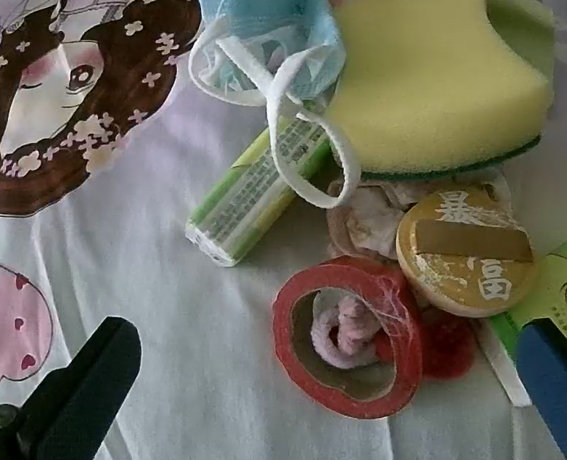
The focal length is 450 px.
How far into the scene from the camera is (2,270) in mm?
192

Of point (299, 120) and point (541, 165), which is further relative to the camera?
point (541, 165)

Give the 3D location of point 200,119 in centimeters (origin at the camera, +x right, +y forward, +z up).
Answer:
(-4.2, 21.3, 5.4)

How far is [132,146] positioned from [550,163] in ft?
0.676

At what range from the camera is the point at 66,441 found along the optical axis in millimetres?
72

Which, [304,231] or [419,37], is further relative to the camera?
[304,231]

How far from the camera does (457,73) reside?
13.2 centimetres

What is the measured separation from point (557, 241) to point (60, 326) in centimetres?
22.3

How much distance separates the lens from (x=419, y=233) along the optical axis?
141 mm

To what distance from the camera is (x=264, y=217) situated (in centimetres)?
14.7

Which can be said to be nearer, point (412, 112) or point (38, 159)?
point (412, 112)

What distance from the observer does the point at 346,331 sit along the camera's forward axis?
0.144m

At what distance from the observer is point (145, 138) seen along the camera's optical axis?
0.214m

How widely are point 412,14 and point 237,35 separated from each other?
0.247ft

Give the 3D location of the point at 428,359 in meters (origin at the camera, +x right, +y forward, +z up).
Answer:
(0.048, 0.141, -0.045)

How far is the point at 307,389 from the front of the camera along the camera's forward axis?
0.152 m

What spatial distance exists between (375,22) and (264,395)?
154 mm
